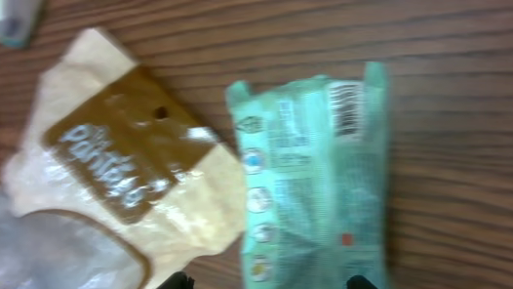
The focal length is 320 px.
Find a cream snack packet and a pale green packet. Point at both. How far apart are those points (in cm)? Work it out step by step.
Cream snack packet: at (120, 162), depth: about 16.6 cm
Pale green packet: at (311, 126), depth: about 14.7 cm
Difference across the image: about 10.0 cm
Depth difference = 16.6 - 14.7 = 1.9 cm
Total distance = sqrt(difference across the image^2 + depth difference^2) = sqrt(10.0^2 + 1.9^2) = 10.2 cm
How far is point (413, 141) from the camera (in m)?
0.16
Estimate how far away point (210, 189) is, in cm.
17.3
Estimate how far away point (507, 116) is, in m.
0.14
